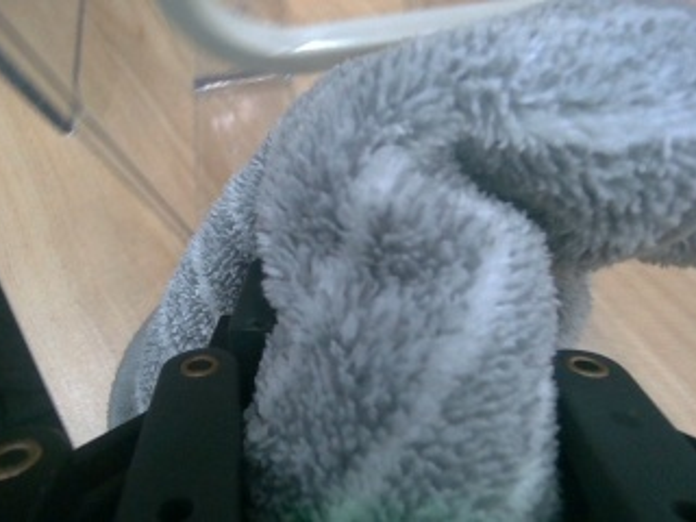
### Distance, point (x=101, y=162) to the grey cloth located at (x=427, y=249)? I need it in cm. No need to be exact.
17 centimeters

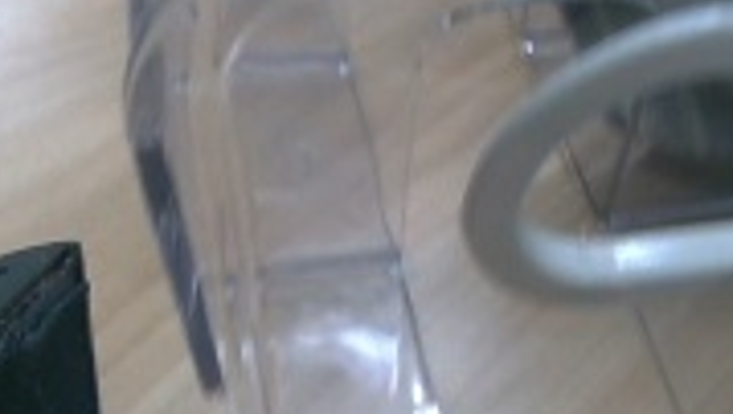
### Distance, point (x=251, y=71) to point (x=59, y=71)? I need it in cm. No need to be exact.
6 centimeters

